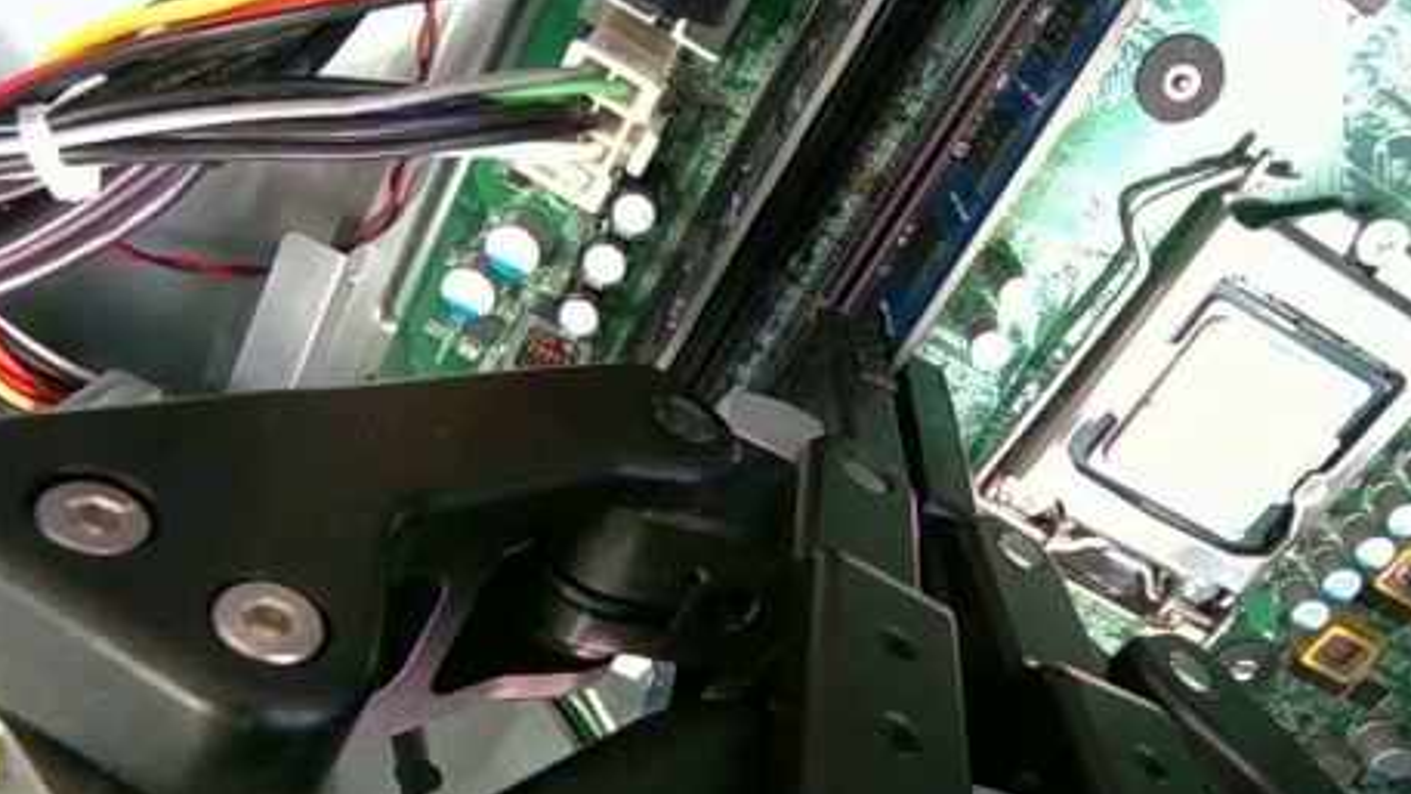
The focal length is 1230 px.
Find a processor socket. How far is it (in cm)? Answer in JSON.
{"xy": [1258, 372], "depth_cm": 18.2}
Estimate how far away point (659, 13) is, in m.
0.16
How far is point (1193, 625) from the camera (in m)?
0.21
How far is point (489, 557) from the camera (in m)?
0.10
